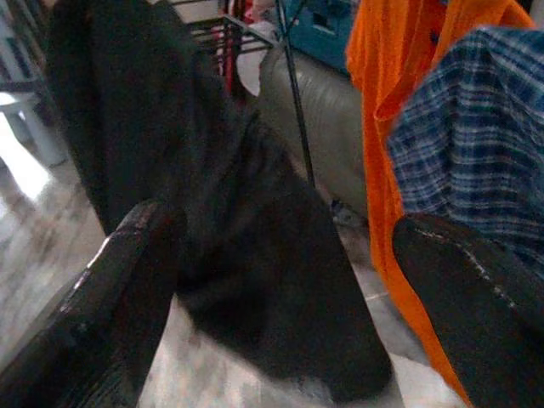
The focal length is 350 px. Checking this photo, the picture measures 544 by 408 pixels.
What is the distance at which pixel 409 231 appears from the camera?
9.2 centimetres

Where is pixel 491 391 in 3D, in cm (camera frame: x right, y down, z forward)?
(4.2, 3.6, 6.6)

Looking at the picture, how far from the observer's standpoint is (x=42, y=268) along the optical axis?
1.012 meters

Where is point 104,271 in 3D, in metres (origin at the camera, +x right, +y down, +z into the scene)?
(-0.031, 0.012, 0.063)

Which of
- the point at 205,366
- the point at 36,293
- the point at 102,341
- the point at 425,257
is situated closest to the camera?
the point at 102,341

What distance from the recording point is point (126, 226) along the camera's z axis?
0.079 m

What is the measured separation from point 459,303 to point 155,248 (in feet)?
0.220

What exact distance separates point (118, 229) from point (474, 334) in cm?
7.9

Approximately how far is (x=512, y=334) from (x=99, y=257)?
0.079 metres

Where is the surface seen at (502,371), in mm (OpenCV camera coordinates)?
(42, 31, 64)

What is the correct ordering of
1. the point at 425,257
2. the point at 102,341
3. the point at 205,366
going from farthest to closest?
the point at 205,366
the point at 425,257
the point at 102,341

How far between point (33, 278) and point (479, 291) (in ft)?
3.904

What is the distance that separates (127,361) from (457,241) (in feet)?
0.230

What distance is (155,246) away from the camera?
7.7 centimetres

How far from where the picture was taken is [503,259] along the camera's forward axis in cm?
6.6

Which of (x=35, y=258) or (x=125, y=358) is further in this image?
(x=35, y=258)

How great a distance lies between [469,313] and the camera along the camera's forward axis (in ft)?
0.232

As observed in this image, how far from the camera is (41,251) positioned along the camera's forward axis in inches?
42.05

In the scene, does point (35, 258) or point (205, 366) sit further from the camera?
point (35, 258)

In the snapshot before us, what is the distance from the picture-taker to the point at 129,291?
6.3 centimetres

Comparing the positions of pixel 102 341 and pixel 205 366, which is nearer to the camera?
pixel 102 341

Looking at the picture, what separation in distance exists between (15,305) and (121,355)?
3.642 ft

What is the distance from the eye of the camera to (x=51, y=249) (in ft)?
3.503
